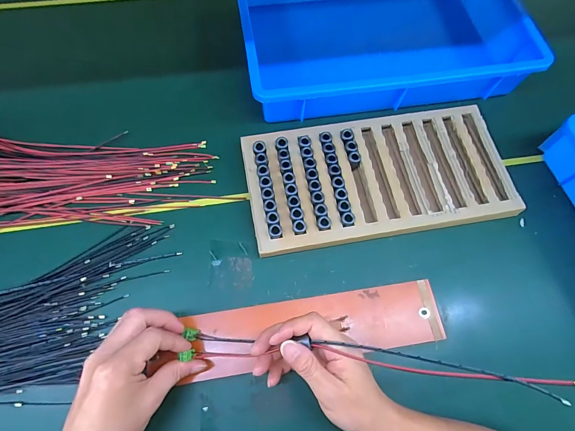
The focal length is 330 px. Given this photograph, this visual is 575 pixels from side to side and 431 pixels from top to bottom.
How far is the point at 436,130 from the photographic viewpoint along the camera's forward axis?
1.599ft

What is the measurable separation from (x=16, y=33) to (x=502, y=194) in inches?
34.58

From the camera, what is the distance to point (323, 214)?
16.92 inches

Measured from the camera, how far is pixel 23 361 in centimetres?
37.8

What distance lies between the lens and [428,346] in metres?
0.403

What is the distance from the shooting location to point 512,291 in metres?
0.436

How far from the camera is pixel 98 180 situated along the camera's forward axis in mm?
466

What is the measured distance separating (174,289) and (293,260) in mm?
155

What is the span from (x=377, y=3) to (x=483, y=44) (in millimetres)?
206

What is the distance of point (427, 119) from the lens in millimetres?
491

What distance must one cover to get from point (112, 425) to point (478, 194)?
49.1cm

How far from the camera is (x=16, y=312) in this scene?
1.299ft

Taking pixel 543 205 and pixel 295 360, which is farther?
pixel 543 205

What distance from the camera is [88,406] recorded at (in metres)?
0.280

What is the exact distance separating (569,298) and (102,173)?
2.137 feet

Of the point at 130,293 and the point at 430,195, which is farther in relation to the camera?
the point at 430,195

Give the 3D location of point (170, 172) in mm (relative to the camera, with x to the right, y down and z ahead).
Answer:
(-167, -62, 476)

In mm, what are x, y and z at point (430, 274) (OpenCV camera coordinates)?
(186, 76, 434)

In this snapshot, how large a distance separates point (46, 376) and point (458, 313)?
492 mm

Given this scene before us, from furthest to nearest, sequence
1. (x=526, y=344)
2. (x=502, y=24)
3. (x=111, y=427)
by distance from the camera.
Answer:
(x=502, y=24)
(x=526, y=344)
(x=111, y=427)

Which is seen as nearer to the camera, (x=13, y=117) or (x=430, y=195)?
(x=430, y=195)

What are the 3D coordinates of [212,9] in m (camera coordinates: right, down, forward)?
(-0.147, -0.406, 0.656)

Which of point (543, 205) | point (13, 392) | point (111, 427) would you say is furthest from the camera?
point (543, 205)
